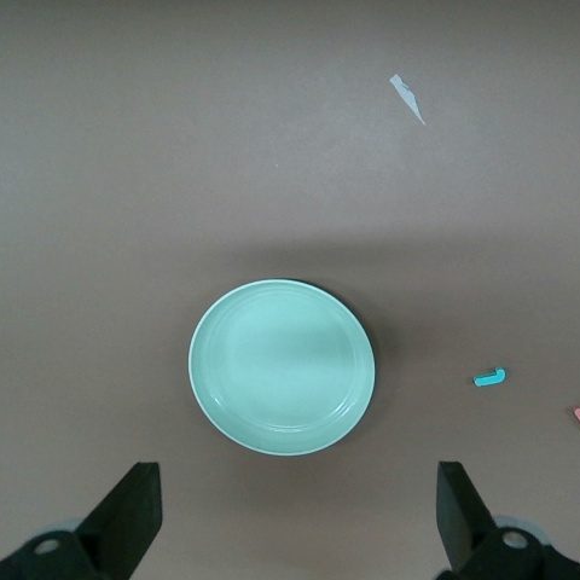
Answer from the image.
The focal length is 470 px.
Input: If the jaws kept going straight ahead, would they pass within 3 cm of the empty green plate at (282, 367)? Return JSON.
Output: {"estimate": false}
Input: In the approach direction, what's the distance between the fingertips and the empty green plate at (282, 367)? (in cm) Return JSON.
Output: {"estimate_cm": 35}
